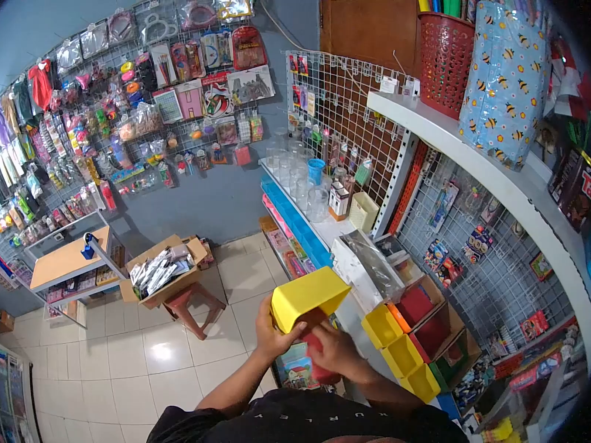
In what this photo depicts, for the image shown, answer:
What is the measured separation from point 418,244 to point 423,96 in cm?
72.9

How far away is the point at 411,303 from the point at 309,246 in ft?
1.980

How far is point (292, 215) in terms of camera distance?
1363 mm

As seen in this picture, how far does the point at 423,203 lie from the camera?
90.6 cm

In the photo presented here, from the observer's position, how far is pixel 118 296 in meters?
1.504

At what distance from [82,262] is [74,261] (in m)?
0.072

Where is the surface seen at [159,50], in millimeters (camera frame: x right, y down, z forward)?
(-659, -881, 751)

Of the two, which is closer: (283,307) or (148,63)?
(283,307)

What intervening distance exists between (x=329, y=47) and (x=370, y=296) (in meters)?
1.349

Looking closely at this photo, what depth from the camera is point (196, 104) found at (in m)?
1.078

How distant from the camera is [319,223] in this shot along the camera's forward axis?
112.3 cm

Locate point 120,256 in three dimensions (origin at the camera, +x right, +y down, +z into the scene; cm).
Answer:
(-123.7, 25.1, 125.2)

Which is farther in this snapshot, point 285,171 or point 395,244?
point 285,171

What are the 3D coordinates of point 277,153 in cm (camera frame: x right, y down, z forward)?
(-10.7, -42.7, 138.0)

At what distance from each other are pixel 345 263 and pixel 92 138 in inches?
59.16

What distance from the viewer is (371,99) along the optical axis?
0.486 m

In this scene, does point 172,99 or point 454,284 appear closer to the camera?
point 454,284

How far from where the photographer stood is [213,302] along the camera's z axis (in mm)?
1558

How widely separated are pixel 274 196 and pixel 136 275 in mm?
983

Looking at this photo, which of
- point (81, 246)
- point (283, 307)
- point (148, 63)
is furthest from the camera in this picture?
point (81, 246)

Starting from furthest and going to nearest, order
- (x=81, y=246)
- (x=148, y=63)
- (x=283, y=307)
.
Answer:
(x=81, y=246) > (x=148, y=63) > (x=283, y=307)

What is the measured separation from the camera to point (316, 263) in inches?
45.88

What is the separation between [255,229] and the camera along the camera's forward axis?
2086 mm
